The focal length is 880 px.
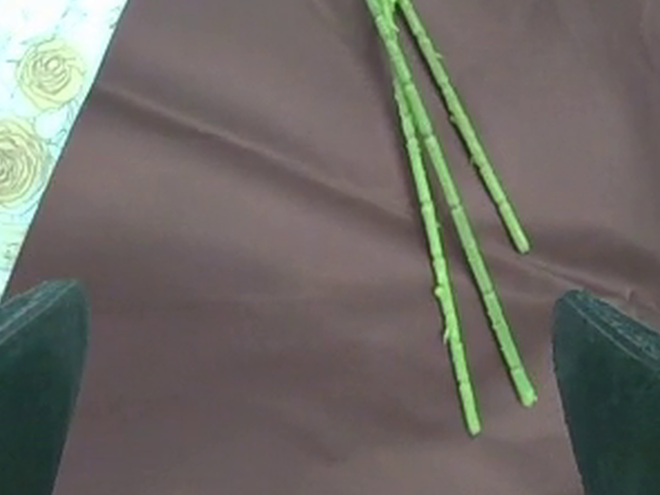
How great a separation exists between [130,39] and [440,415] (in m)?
0.198

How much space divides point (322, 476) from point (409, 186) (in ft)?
0.403

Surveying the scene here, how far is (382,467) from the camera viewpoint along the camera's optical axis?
1.187 ft

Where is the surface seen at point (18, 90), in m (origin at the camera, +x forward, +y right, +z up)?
(0.340, -0.122, 0.062)

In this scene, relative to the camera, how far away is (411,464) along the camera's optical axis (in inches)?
14.30

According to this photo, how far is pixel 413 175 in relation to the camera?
35.5cm

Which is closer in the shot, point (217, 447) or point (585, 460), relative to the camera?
point (585, 460)

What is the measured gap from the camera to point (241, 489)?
1.166 feet

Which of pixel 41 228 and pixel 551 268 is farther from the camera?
pixel 551 268

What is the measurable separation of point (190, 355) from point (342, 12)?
15.2 centimetres

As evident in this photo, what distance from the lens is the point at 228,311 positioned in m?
0.352

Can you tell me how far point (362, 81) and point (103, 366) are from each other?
15.4 centimetres

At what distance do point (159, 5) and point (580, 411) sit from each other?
0.868 feet

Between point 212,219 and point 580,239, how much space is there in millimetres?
154

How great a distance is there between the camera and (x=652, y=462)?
106 mm

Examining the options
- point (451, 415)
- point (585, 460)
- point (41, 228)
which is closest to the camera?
point (585, 460)

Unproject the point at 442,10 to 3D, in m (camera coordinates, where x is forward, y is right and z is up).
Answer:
(0.358, 0.047, 0.099)

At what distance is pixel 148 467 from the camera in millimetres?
351

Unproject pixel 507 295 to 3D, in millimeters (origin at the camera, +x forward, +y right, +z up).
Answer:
(366, 74, -20)

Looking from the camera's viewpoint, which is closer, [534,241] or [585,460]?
[585,460]

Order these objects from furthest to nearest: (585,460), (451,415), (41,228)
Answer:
1. (451,415)
2. (41,228)
3. (585,460)

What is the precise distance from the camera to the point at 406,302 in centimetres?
36.1

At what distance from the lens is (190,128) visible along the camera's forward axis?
0.348m
